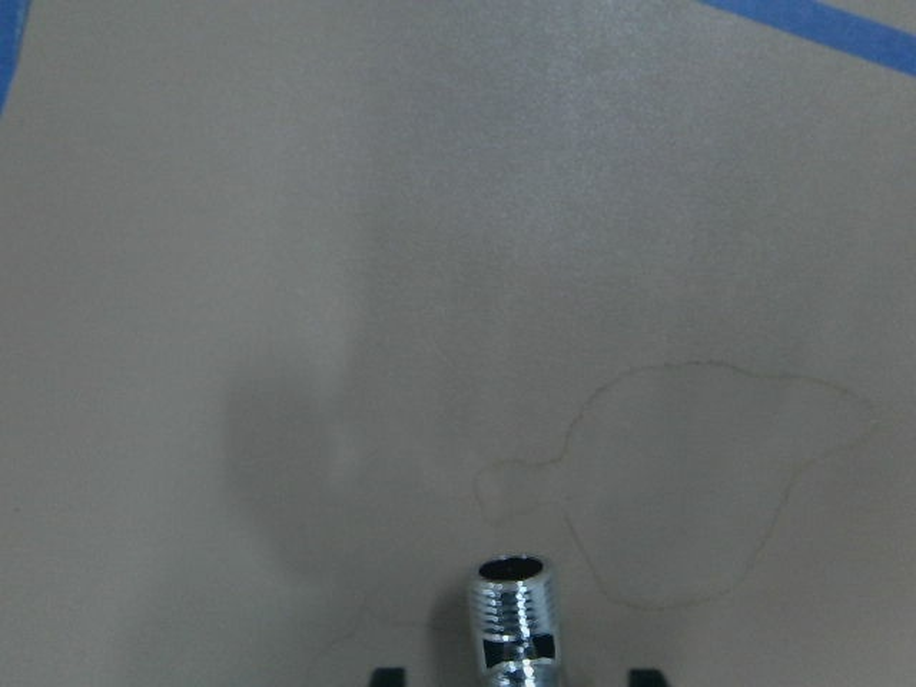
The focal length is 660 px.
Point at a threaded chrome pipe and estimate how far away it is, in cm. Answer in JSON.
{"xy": [510, 593], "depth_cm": 14.1}
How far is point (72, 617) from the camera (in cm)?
17.8
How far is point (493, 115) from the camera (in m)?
0.173
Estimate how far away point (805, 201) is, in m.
0.174
